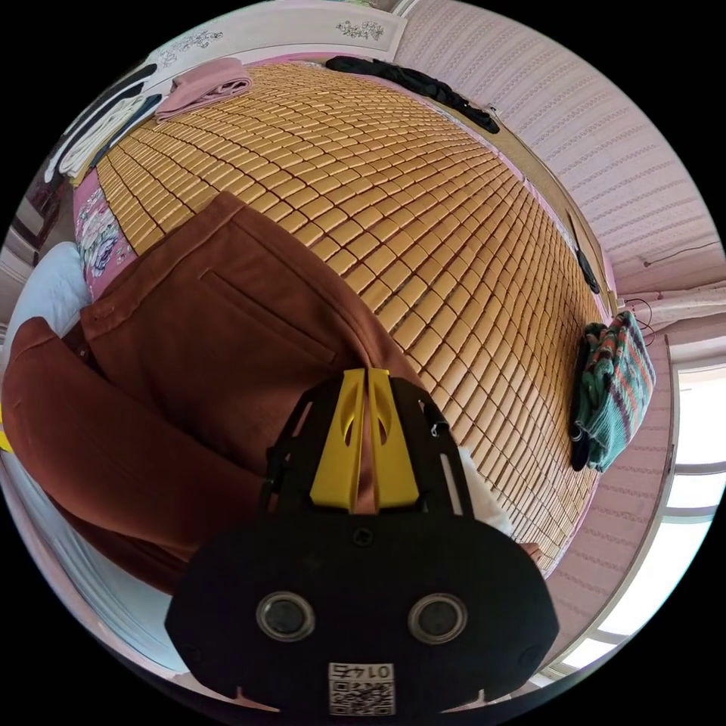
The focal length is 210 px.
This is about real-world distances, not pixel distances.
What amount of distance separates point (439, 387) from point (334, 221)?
20.5 cm

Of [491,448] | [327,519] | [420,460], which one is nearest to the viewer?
[327,519]

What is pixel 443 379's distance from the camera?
207mm

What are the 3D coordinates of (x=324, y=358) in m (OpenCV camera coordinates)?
(-0.031, -0.010, 0.165)

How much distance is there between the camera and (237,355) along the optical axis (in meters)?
0.147

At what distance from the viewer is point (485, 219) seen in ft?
0.874

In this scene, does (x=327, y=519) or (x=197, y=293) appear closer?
(x=327, y=519)

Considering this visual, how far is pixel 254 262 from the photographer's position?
0.495 feet

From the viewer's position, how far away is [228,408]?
5.67 inches

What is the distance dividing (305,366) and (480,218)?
1.173 feet

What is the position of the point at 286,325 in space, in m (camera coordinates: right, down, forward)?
(-0.061, -0.036, 0.158)

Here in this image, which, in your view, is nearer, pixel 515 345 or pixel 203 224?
pixel 203 224

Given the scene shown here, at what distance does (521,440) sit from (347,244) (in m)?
0.329

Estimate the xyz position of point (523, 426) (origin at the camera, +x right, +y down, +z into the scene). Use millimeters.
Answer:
(225, 79, 242)

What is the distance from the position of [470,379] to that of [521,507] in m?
0.253

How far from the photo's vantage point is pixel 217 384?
0.465 ft

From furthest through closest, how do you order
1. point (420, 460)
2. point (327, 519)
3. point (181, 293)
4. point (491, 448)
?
point (491, 448) > point (181, 293) > point (420, 460) > point (327, 519)

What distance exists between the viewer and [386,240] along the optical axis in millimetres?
205

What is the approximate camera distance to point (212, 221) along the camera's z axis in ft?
0.441

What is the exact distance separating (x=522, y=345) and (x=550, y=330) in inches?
4.69

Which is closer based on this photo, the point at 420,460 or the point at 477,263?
the point at 420,460

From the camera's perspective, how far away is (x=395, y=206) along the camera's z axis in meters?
0.218

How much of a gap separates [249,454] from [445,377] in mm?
195
